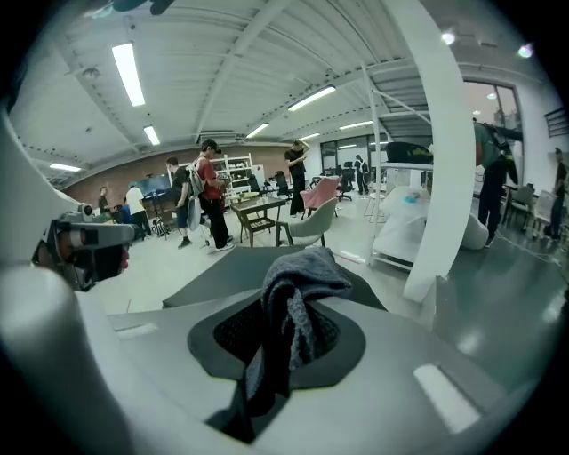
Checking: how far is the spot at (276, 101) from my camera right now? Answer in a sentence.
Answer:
Seen from the camera, the spot at (276, 101) lies at a depth of 2.65 meters.
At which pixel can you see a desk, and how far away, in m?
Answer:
(256, 208), 1.52 meters
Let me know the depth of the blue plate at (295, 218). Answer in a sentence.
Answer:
I don't see a blue plate.
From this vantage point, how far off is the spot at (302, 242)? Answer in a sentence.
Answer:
The spot at (302, 242) lies at roughly 1.08 meters from the camera.
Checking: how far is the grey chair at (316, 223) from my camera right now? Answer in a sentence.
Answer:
Looking through the camera, the grey chair at (316, 223) is about 0.95 meters away.
